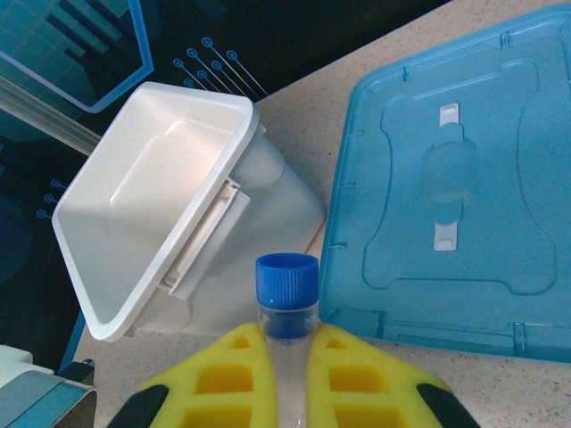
- What is the distance between the camera and the blue cap at (287,281)? Roughly is fine. Write numbers in words.
- eight centimetres
- What is the distance between the camera and the spot at pixel (356,228)? Roughly is fine. Write numbers in words.
- thirty-eight centimetres
- What is the distance between the camera and the spot at pixel (63,277)? Roughly is fine. Write numbers in words.
- seventy centimetres
- What is the distance between the camera and the spot at pixel (265,350)? Roughly is fine. Write numbers in words.
- eight centimetres
- What is the distance between the camera and the spot at pixel (376,212)? Roughly is fine. Write numbers in words.
- thirty-seven centimetres
